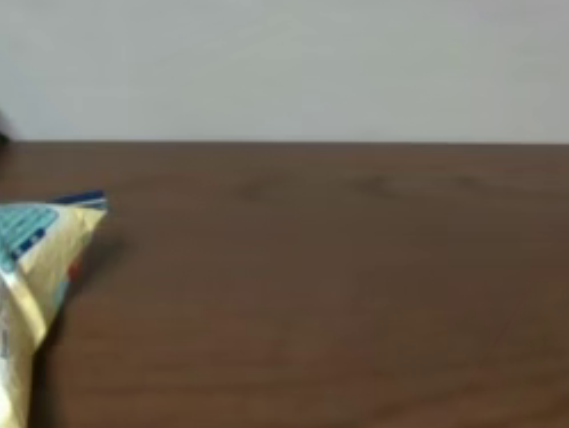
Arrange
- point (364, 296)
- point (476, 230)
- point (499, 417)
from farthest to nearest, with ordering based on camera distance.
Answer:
1. point (476, 230)
2. point (364, 296)
3. point (499, 417)

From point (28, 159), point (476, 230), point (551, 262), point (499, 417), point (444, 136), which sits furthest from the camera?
point (444, 136)

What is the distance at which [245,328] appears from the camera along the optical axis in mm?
395

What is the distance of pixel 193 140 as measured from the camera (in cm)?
61.9

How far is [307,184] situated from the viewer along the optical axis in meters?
0.552

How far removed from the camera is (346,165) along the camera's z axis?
0.578 metres

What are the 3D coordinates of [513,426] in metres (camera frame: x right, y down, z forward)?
(0.104, 0.097, 0.332)

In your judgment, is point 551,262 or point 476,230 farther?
point 476,230

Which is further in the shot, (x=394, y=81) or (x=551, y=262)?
(x=394, y=81)

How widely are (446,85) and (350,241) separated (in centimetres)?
19.7

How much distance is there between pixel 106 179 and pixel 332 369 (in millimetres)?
262

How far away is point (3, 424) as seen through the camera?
0.279 meters

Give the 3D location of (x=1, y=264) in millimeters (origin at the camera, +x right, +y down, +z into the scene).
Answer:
(-135, 24, 355)

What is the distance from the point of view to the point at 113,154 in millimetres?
593

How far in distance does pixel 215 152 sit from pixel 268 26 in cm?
10.6

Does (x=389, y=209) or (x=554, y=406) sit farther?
(x=389, y=209)

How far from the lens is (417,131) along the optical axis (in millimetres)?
623

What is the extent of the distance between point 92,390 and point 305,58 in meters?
0.333

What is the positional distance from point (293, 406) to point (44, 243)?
0.152 meters

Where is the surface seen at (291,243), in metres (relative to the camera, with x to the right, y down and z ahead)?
(0.005, 0.019, 0.474)

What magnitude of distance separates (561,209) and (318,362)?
9.68 inches

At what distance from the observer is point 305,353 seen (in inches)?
14.86

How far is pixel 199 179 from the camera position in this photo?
55.3cm
